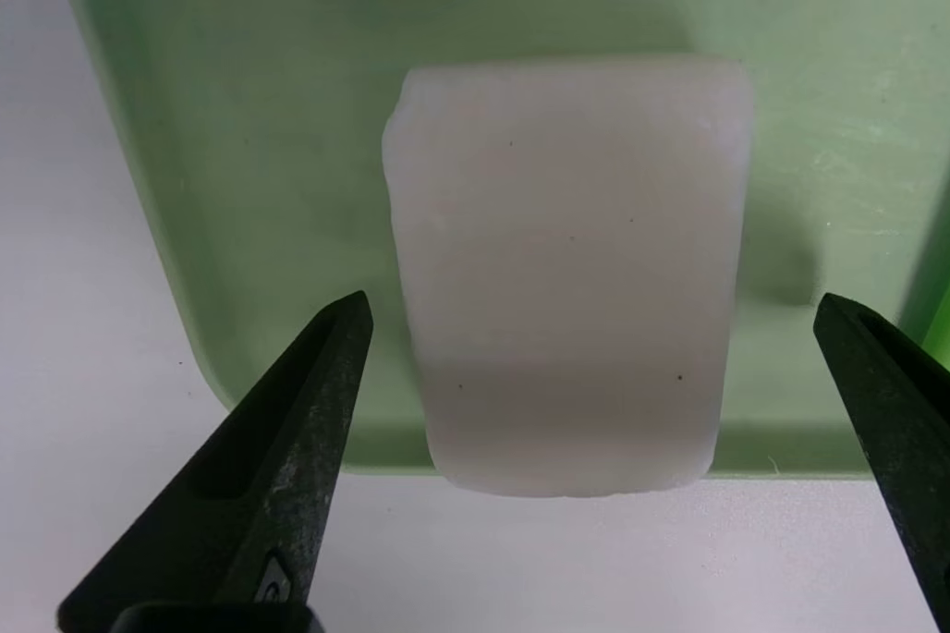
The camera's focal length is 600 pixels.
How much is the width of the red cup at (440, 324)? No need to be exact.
not in frame

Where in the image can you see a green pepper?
not in frame

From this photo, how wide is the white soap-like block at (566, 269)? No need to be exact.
59mm

